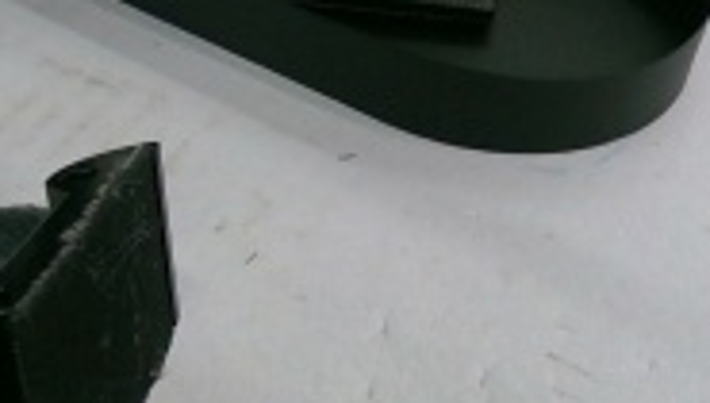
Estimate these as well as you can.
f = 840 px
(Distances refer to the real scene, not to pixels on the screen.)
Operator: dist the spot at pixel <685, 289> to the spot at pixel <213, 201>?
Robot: about 0.137 m
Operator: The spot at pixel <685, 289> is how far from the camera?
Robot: about 0.229 m
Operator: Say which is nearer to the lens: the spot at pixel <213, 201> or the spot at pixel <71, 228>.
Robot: the spot at pixel <71, 228>
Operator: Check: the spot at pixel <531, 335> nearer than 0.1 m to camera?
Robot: no
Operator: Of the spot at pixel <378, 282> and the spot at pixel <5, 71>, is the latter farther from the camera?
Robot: yes
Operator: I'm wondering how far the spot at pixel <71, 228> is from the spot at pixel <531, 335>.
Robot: about 0.152 m
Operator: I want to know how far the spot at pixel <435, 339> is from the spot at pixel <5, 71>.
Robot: about 0.173 m
